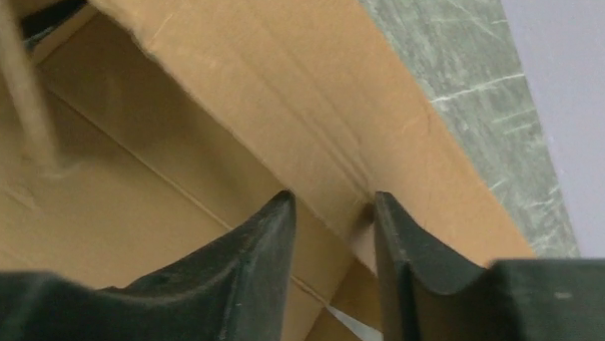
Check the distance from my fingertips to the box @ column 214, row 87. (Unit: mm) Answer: 57
